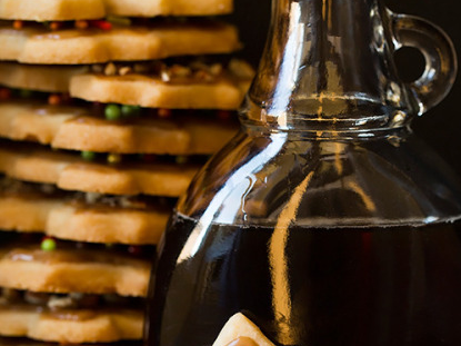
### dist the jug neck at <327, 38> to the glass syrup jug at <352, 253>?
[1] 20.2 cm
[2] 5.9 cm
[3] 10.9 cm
2

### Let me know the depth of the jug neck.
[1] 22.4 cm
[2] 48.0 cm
2

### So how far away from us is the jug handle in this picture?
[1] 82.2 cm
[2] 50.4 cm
2

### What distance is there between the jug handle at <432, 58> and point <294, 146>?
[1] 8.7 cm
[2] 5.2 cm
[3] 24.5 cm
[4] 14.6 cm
2

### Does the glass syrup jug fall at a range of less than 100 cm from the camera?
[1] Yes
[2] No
1

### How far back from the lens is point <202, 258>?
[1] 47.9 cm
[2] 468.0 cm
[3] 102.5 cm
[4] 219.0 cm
1

